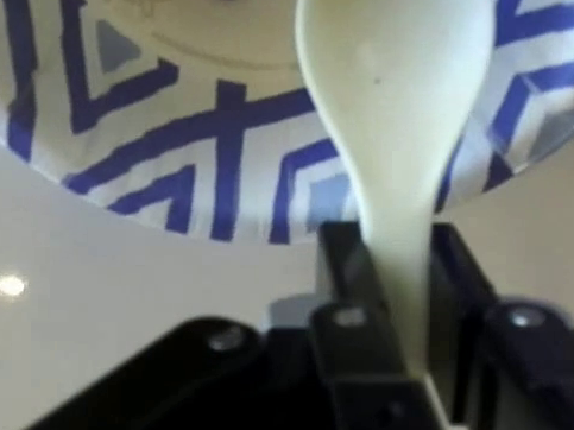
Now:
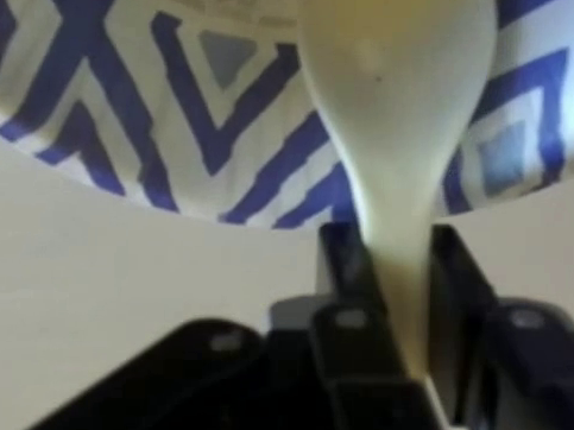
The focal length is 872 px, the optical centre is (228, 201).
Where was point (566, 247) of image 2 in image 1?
hidden
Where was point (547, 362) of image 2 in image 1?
on the gripper
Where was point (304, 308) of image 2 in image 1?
on the gripper
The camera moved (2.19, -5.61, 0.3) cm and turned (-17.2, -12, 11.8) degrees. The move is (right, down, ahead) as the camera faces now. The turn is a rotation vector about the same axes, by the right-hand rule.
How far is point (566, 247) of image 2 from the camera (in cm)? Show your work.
In image 1: hidden, so can't triangulate
Depth by eye ≈ 23.8 cm
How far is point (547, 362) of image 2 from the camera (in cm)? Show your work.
In image 1: it moves with the camera, so can't triangulate
Depth by eye ≈ 11.4 cm
